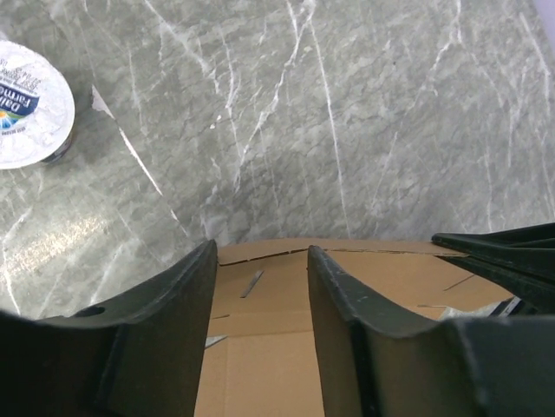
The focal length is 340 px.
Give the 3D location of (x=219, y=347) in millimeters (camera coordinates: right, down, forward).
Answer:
(-49, 120, 295)

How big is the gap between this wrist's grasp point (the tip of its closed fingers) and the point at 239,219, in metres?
0.160

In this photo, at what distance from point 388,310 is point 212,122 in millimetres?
258

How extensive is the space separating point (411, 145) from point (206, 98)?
0.774 feet

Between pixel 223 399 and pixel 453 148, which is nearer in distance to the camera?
pixel 223 399

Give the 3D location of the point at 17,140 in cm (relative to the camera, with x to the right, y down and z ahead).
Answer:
(-14.7, -4.0, 19.1)

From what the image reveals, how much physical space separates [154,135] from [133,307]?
230 millimetres

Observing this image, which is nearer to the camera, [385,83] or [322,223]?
[322,223]

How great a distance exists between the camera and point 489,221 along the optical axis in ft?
1.429

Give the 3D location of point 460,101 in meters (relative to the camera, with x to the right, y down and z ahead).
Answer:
(0.232, -0.138, 0.424)

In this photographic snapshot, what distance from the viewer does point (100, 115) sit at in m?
0.266

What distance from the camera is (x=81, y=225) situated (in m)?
0.258

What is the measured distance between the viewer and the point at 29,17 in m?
0.251

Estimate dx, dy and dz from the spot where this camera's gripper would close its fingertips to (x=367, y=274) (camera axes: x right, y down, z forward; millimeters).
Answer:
(69, 27, 85)

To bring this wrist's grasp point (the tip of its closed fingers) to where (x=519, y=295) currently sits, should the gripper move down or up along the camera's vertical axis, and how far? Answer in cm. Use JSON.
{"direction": "down", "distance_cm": 2.5}

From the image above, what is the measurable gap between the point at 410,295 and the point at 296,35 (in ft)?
0.886

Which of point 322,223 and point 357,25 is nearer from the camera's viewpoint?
point 322,223

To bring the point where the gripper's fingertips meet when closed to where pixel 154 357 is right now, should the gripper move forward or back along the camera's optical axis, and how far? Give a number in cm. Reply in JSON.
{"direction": "back", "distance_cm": 7.6}

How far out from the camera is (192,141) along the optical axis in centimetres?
29.4

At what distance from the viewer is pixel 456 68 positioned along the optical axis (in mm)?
424

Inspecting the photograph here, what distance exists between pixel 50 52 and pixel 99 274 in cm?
17.3

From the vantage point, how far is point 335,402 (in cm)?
8.6

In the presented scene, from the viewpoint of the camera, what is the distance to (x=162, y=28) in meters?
0.287

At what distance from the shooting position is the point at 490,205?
1.435ft

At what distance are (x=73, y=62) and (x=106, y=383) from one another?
0.280 meters

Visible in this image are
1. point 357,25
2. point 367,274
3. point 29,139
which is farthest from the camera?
point 357,25

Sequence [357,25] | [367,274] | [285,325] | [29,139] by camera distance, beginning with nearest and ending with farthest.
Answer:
[29,139]
[367,274]
[285,325]
[357,25]
